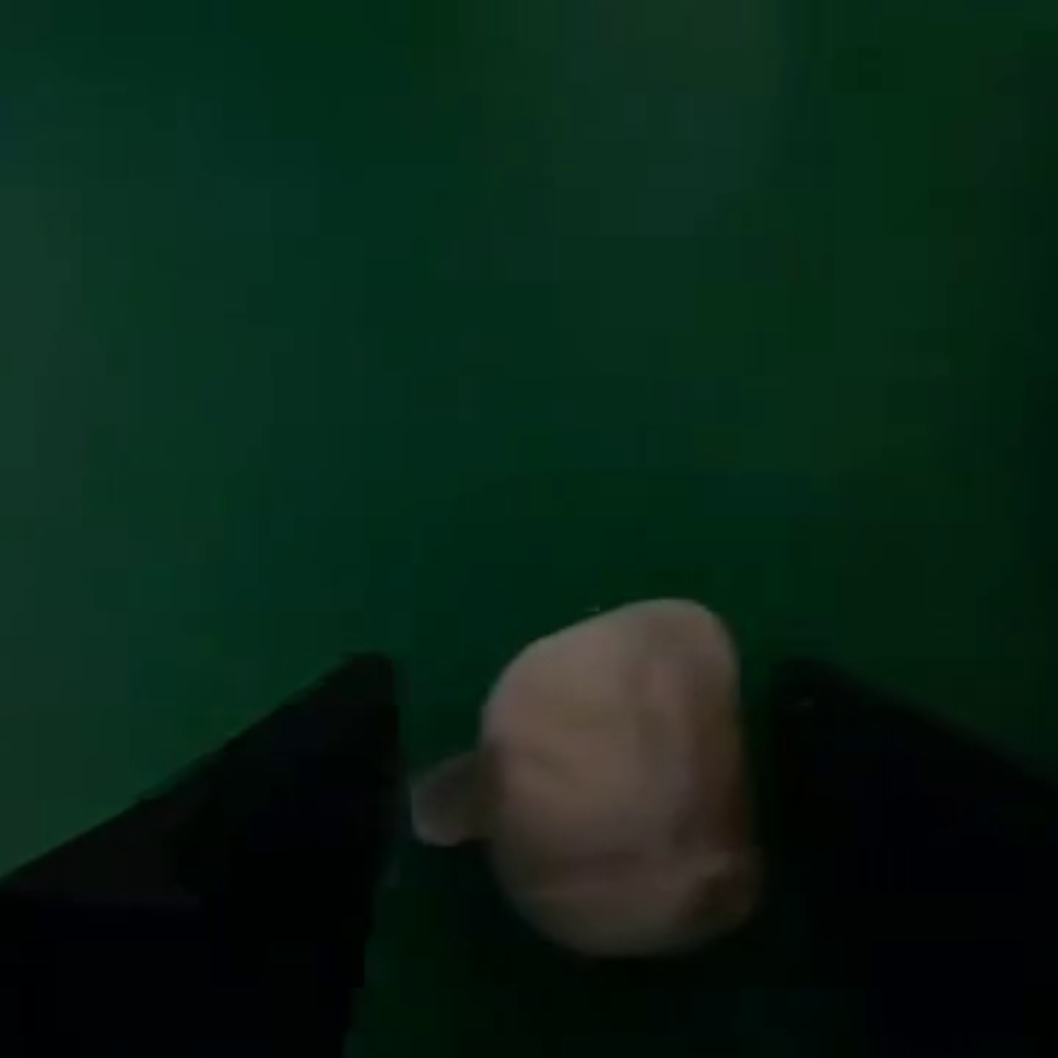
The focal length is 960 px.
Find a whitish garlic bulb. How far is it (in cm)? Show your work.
Position in the image: (612, 771)
Endpoints: (561, 629), (602, 956)
Apparent size = √((602 - 561)² + (956 - 629)²) = 330 px
Actual size ≈ 3.2 cm
Distance from the camera = focal length × actual size / apparent size = 960 × 3.2 / 330 = 9.3 cm
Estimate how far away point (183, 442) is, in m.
0.147
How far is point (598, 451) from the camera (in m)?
0.135
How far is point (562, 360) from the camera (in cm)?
14.3
